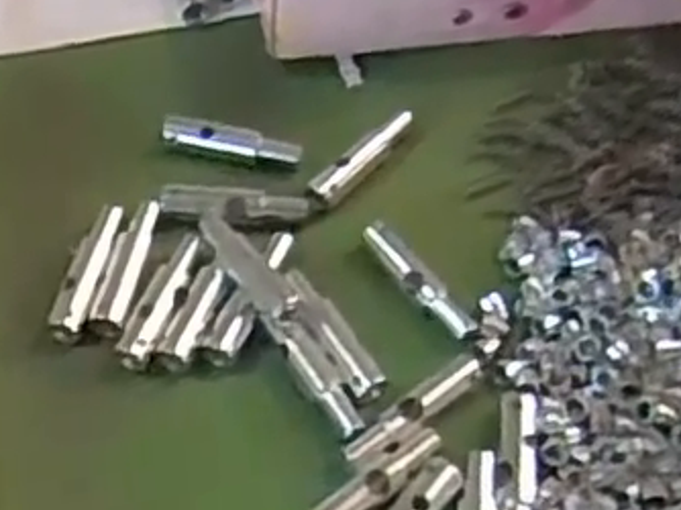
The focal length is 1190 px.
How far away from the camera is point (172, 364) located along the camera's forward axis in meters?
0.379

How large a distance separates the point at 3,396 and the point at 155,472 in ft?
0.188

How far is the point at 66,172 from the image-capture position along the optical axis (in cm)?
42.4

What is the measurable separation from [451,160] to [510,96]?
36 millimetres

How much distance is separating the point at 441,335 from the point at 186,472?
92mm

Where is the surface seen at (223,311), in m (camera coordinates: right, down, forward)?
(-0.038, 0.018, 0.384)

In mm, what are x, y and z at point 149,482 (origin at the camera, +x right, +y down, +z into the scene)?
(-57, 67, 357)

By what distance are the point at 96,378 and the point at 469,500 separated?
122 mm

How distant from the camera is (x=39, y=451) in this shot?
364mm

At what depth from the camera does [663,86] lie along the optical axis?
0.438 m

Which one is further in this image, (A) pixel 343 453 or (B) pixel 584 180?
(B) pixel 584 180

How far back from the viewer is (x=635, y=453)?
1.188 feet

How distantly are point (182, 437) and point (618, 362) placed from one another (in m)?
0.137

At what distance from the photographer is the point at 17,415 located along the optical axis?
14.60 inches

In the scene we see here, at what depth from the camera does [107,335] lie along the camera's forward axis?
1.257ft

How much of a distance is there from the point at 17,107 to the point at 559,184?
202 millimetres

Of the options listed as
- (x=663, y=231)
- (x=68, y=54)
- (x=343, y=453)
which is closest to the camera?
(x=343, y=453)

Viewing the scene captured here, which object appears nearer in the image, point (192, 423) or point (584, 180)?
point (192, 423)

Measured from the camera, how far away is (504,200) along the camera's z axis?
0.418 metres

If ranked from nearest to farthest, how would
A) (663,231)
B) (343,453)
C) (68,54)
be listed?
(343,453) → (663,231) → (68,54)

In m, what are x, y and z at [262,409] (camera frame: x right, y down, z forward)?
(-0.024, 0.048, 0.373)

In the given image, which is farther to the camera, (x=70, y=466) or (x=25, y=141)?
(x=25, y=141)

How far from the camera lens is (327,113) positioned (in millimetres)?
442
